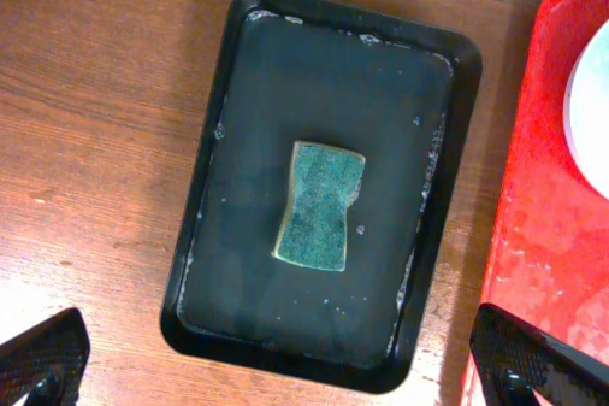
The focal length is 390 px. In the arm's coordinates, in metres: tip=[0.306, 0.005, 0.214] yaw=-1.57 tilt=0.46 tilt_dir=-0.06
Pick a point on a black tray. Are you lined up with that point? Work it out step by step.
Black tray: at (247, 215)
Spot straight below the gripper: (273, 231)
Gap right in the picture ≈ -0.021 m
Gap up in the picture ≈ 0.013 m
Picture right, in the arm's axes = (cos(yaw), sin(yaw)) = (cos(-1.57), sin(-1.57)) = (0.001, -1.000)
Picture up, in the arm's axes = (-sin(yaw), cos(yaw)) = (1.000, 0.001)
Move = gap right · picture right + gap up · picture up = -0.021 · (0.001, -1.000) + 0.013 · (1.000, 0.001) = (0.013, 0.021) m
Target = tip + move = (0.306, 0.005) + (0.013, 0.021) = (0.319, 0.026) m
Distance to move = √(0.013² + 0.021²) = 0.025 m
Lined up (within 0.02 m)? 0.025 ≥ 0.02, so no
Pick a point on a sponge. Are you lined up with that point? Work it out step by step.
Sponge: at (320, 205)
Spot straight below the gripper: (273, 231)
Gap right in the picture ≈ 0.037 m
Gap up in the picture ≈ 0.022 m
Picture right, in the arm's axes = (cos(yaw), sin(yaw)) = (cos(-1.57), sin(-1.57)) = (0.001, -1.000)
Picture up, in the arm's axes = (-sin(yaw), cos(yaw)) = (1.000, 0.001)
Move = gap right · picture right + gap up · picture up = 0.037 · (0.001, -1.000) + 0.022 · (1.000, 0.001) = (0.022, -0.037) m
Target = tip + move = (0.306, 0.005) + (0.022, -0.037) = (0.328, -0.032) m
Distance to move = √(0.022² + (-0.037)²) = 0.043 m
Lined up (within 0.02 m)? 0.043 ≥ 0.02, so no
